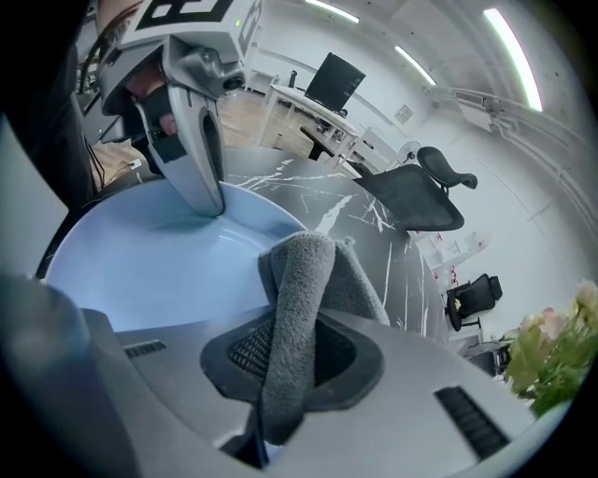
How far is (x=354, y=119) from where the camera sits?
336.8 centimetres

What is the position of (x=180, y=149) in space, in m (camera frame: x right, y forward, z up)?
(-0.073, 0.063, 0.053)

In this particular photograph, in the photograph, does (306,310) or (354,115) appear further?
(354,115)

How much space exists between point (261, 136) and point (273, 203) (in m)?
1.411

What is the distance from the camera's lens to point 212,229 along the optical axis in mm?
120

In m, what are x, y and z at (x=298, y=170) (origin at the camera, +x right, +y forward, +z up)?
(-0.003, 0.249, 0.124)

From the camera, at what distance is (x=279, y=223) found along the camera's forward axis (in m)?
0.131

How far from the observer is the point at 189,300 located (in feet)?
0.287

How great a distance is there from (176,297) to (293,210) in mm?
161

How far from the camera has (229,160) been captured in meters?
0.183

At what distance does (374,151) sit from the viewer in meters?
1.033

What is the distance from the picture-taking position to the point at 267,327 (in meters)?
0.074

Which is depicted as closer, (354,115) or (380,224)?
(380,224)

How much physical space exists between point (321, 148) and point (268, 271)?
2.703 feet

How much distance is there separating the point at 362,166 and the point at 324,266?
163.8cm

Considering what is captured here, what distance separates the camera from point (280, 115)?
258.4 centimetres

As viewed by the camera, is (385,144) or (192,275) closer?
(192,275)

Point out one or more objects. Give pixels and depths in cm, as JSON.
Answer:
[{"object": "cloth", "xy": [296, 309], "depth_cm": 7.9}]
